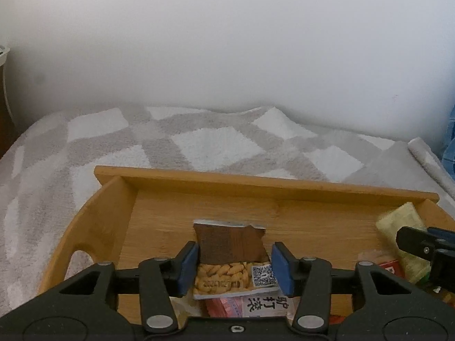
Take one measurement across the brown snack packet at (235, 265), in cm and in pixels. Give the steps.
Actual span ≈ 4.5 cm
Edge pixels: (235, 223), (235, 296)
Span in the image = 296 − 223 = 73 px
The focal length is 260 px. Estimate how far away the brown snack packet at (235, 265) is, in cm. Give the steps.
Depth = focal length × actual span / span in the image = 260 × 4.5 / 73 = 16.0 cm
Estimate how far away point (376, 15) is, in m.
0.276
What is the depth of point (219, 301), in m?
0.139
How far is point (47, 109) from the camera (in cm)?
37.0
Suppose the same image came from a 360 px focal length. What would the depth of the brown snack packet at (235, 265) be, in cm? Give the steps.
Depth = focal length × actual span / span in the image = 360 × 4.5 / 73 = 22.2 cm
